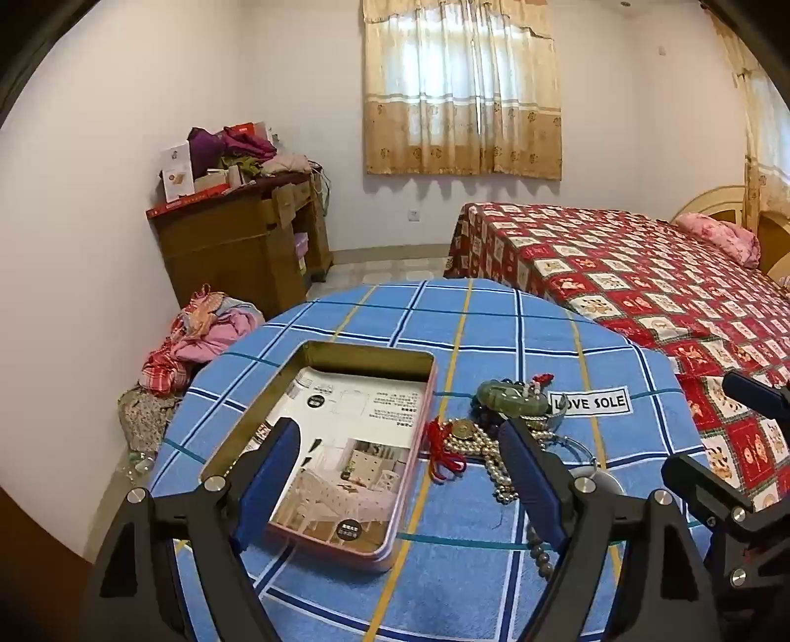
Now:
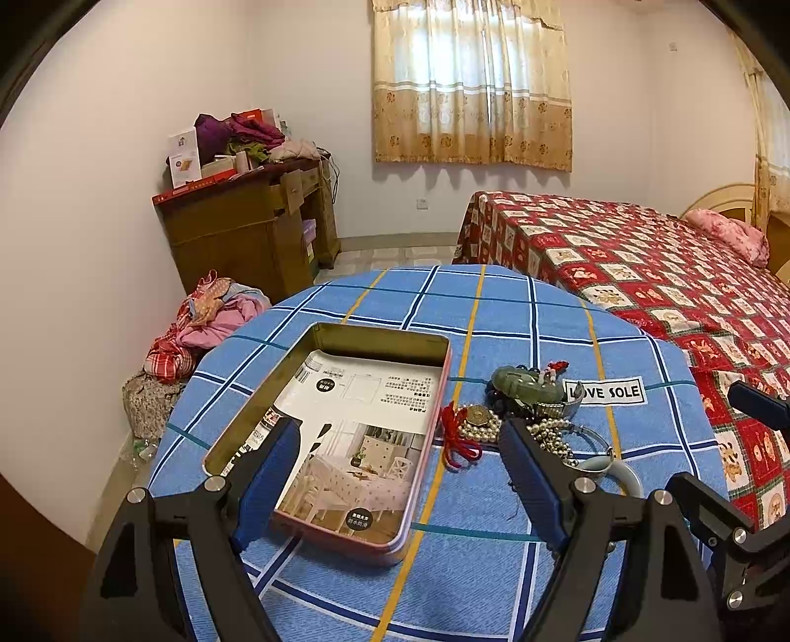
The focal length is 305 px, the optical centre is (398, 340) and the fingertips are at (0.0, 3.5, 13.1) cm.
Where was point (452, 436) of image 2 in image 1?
[437, 450]
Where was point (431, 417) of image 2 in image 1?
[417, 432]
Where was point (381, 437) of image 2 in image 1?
[370, 452]
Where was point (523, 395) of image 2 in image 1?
[507, 409]
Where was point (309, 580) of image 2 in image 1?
[302, 587]
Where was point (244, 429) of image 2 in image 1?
[238, 445]
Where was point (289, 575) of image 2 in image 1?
[283, 582]
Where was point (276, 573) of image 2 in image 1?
[271, 581]
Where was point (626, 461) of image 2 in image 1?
[610, 470]
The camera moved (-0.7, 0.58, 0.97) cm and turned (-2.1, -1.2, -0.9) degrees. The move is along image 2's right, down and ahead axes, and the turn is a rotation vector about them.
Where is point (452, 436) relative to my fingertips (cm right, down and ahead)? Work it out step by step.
In image 1: (437, 450)
Lens distortion: small
Corrected for the turn = (437, 450) rotated by (2.1, 1.2, 0.9) degrees = (441, 438)
Parallax in x = 441 - 452 = -11 px
Pixels from centre = 441 - 398 = 43 px
Depth = (focal length * move right - pixels from centre * move ahead) / parallax = (305 * (-0.7) - 43 * 0.97) / (-11) = (-213.5 - 41.71) / (-11) = -255.21 / (-11) = 23.2 cm
Right of the camera: about 4.3 cm
Down from the camera: about 7.7 cm
From the fingertips = (right, down, depth) - fingertips = (4.3, 7.7, 23.2) - (0.0, 3.5, 13.1) = (4.3, 4.2, 10.1) cm
Would closing now pinch that exact spot? no
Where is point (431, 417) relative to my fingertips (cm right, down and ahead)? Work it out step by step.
In image 1: (417, 432)
Lens distortion: too large to triangulate
Depth: about 21.2 cm
Right of the camera = (x - centre x) * depth / focal length = (431 - 398) * 21.2 / 305 = 2.3 cm
Down from the camera = (y - centre y) * depth / focal length = (417 - 340) * 21.2 / 305 = 5.4 cm
From the fingertips = (right, down, depth) - fingertips = (2.3, 5.4, 21.2) - (0.0, 3.5, 13.1) = (2.3, 1.9, 8.1) cm
Would closing now pinch that exact spot? no
